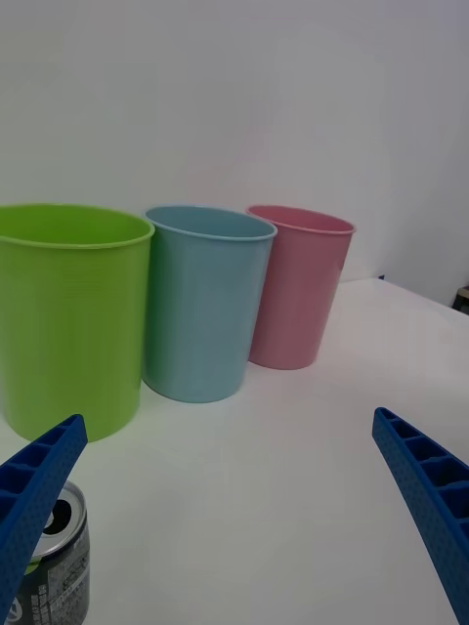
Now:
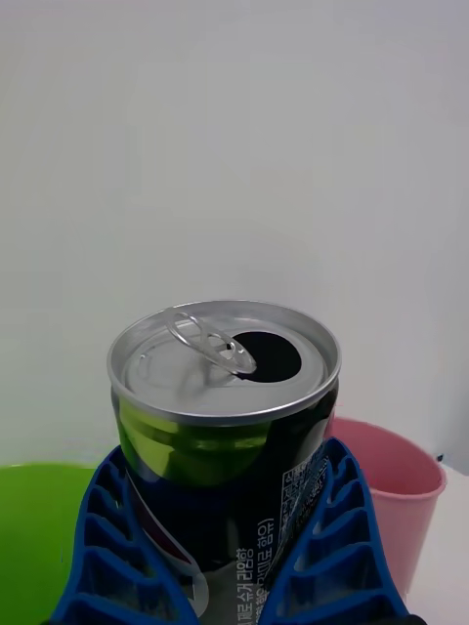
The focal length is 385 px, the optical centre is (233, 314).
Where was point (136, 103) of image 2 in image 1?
out of view
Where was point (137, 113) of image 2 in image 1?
out of view
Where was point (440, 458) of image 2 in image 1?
[380, 274]
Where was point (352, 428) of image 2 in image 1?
[297, 213]
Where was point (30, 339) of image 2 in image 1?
[41, 123]
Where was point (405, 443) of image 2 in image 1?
[335, 219]
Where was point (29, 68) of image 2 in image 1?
out of view
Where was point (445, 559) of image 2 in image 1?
[368, 324]
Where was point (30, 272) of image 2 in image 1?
[33, 62]
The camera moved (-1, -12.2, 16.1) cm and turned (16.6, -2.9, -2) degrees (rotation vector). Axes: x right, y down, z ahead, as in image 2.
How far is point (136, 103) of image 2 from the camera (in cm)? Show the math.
Same point in image 1: out of view, so can't triangulate
Depth by eye ≈ 38.3 cm
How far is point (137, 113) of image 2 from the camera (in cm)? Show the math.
Same point in image 1: out of view, so can't triangulate
Depth by eye ≈ 38.5 cm
